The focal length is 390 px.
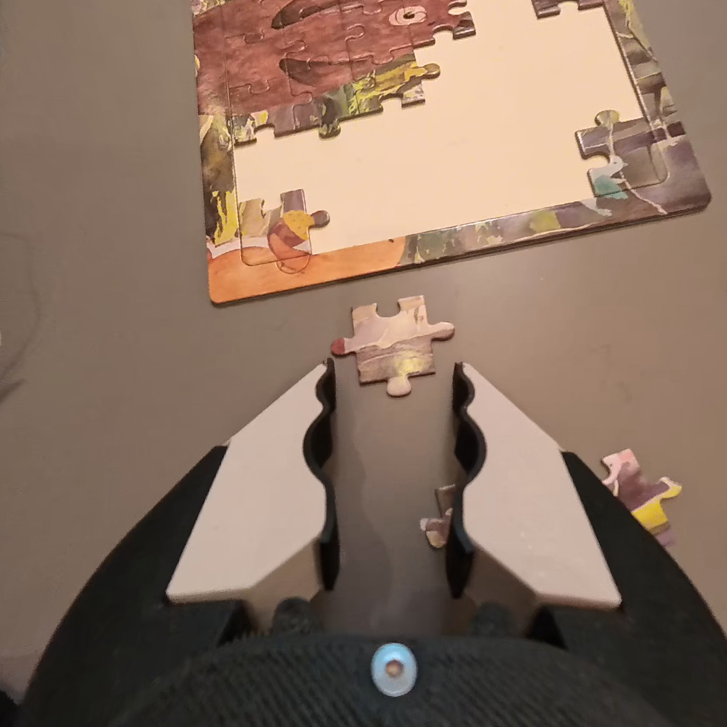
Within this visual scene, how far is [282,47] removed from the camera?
0.728 ft

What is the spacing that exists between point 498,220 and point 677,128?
3.53 inches

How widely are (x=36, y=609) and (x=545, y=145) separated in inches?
11.18

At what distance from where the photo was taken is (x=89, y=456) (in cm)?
16.9

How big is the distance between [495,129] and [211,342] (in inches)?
6.30

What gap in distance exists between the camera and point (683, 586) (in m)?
0.06

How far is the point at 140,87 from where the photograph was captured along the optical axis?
9.03 inches

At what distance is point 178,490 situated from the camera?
82 millimetres

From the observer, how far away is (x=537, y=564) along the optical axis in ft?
0.20

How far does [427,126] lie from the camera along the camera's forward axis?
192 millimetres

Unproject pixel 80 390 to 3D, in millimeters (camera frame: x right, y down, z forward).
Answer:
(-120, 14, 179)

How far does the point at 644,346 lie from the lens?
0.14 meters

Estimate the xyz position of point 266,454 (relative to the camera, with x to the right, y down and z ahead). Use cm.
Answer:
(-2.1, 2.2, 9.1)

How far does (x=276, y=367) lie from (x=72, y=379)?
9.1 cm

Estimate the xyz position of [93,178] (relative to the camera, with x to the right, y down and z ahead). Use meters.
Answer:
(-0.130, -0.087, 0.215)

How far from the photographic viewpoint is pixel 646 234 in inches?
6.21
